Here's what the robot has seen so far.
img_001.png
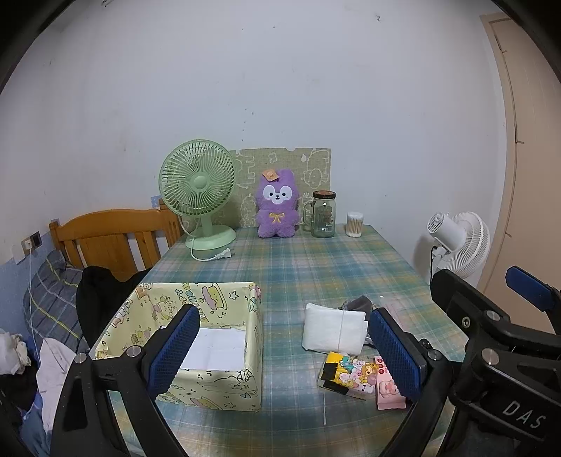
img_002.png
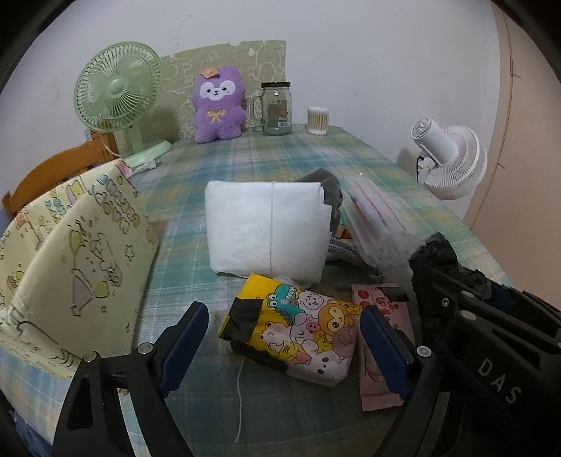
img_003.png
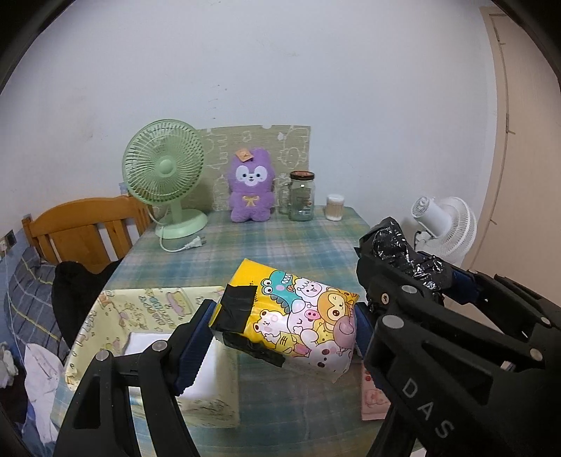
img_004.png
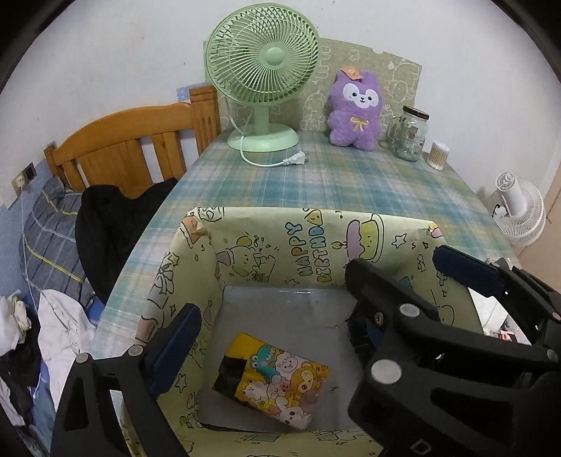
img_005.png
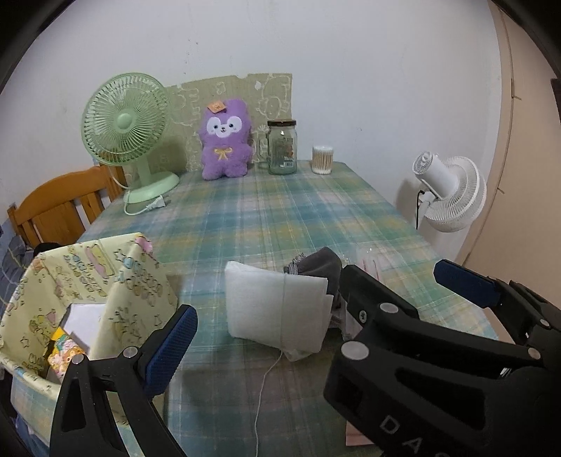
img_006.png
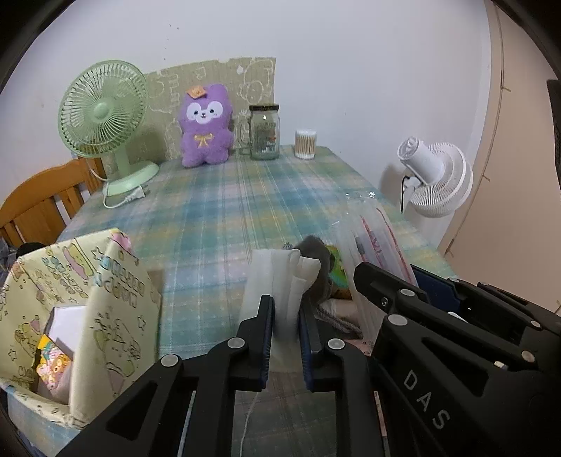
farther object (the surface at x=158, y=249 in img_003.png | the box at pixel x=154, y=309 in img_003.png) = surface at x=158, y=249 in img_003.png
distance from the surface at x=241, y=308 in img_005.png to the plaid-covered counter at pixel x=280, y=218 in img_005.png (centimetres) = 21.6
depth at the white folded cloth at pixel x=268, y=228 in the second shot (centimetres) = 13.8
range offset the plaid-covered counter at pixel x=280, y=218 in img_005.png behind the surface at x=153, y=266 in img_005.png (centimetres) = 19.1
